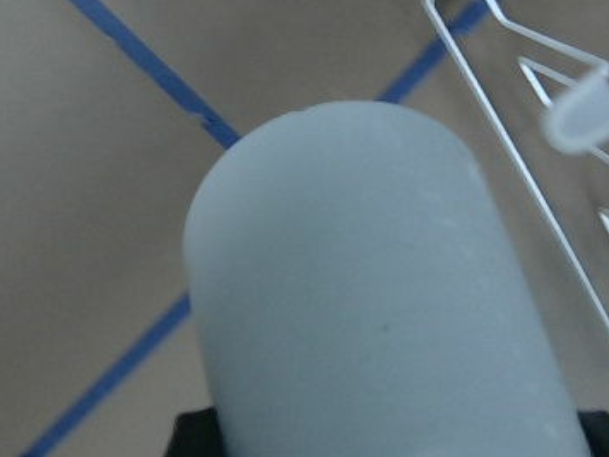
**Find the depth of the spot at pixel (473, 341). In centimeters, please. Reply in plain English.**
The camera is separated from the spot at pixel (473, 341) by 12.1 cm.

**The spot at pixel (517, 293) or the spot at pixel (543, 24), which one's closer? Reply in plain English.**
In this photo, of the spot at pixel (543, 24) and the spot at pixel (517, 293), the one closer to the camera is the spot at pixel (517, 293).

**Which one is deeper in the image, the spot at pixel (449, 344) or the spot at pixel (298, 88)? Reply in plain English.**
Of the spot at pixel (298, 88) and the spot at pixel (449, 344), the camera is farther from the spot at pixel (298, 88).

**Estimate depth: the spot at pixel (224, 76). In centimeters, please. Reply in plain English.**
The z-distance from the camera to the spot at pixel (224, 76) is 38.3 cm.

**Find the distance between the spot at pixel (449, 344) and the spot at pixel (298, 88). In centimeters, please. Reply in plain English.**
Going straight from the spot at pixel (449, 344) to the spot at pixel (298, 88) covers 28.0 cm.

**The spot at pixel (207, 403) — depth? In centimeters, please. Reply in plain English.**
The spot at pixel (207, 403) sits 42.7 cm from the camera.

